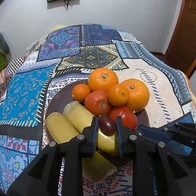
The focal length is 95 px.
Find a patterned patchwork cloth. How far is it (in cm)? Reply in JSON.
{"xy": [30, 88], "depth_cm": 19.4}
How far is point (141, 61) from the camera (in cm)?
34.8
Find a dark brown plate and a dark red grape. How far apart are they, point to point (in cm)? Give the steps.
Dark brown plate: pixel (58, 97), depth ≈ 16.8 cm
Dark red grape: pixel (106, 124), depth ≈ 11.5 cm
Offset in the image plane ≈ 10.1 cm
Depth offset = 16.8 − 11.5 = 5.3 cm
Straight-line distance = √(offset in the image plane² + depth offset²) = √(10.1² + 5.3²) = 11.4 cm
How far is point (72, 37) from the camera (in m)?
0.371
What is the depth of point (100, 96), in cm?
14.9
